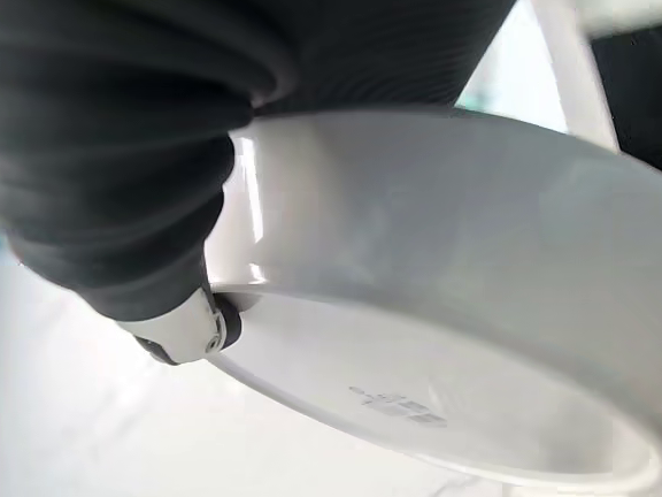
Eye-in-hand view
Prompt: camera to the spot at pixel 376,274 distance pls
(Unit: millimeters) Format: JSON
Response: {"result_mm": 81}

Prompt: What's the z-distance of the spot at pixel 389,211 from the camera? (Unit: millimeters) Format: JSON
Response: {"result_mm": 82}

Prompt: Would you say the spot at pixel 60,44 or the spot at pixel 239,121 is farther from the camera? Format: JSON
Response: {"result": "spot at pixel 239,121"}

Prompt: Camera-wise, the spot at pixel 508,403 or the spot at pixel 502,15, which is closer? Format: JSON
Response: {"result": "spot at pixel 502,15"}

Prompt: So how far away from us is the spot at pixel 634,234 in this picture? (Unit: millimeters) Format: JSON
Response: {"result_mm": 85}

